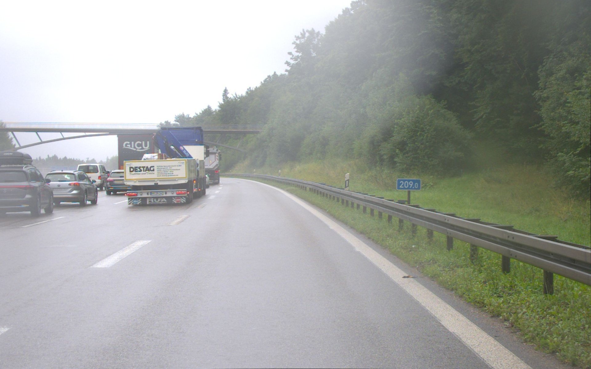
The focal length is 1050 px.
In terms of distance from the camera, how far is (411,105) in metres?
64.8

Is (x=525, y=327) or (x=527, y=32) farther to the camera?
(x=527, y=32)

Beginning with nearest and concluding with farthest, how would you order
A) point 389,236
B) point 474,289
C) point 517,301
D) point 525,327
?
point 525,327 < point 517,301 < point 474,289 < point 389,236

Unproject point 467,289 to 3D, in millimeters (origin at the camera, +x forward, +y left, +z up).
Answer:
(12482, -2061, -1275)

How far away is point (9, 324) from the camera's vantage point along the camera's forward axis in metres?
10.2

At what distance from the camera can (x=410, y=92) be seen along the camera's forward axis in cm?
6864

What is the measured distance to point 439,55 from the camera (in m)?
75.0

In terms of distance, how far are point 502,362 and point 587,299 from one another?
119 inches

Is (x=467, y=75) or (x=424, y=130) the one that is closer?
(x=424, y=130)

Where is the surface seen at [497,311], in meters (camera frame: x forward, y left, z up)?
(10.67, -2.06, -1.32)

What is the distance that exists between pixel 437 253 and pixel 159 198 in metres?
26.9

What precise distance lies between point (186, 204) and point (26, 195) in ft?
34.5

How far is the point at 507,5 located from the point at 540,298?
46911mm

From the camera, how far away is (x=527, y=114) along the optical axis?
58888mm

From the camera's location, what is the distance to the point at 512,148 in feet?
211

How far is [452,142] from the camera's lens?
57.9 meters

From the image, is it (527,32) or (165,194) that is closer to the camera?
(165,194)

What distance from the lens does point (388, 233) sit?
75.6 ft

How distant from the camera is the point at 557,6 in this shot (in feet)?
161

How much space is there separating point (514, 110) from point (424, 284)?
47.9 m

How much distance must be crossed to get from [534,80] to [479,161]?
18.2ft

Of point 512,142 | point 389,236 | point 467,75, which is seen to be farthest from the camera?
point 467,75

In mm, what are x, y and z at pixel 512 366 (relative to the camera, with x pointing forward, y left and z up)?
(8051, -1668, -1411)
